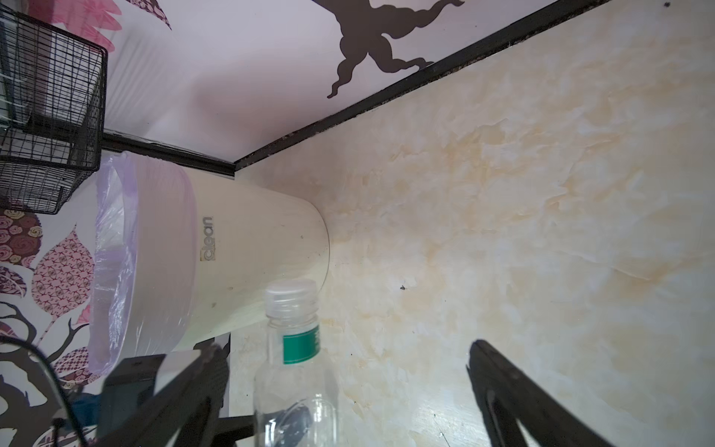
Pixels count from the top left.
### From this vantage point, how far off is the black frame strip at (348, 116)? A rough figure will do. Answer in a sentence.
The range from the camera to the black frame strip at (348, 116) is 0.50m.

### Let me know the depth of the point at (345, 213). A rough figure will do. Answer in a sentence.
Looking through the camera, the point at (345, 213) is about 0.47m away.

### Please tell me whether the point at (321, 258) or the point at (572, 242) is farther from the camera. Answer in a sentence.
Of the point at (321, 258) and the point at (572, 242), the one sitting further away is the point at (321, 258).

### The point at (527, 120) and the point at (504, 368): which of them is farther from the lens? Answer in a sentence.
Between the point at (527, 120) and the point at (504, 368), the one lying at greater depth is the point at (527, 120).

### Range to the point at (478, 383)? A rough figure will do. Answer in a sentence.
Looking through the camera, the point at (478, 383) is about 0.09m away.

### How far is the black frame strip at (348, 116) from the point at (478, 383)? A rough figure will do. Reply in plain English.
Straight-line distance, the black frame strip at (348, 116) to the point at (478, 383): 0.48m.

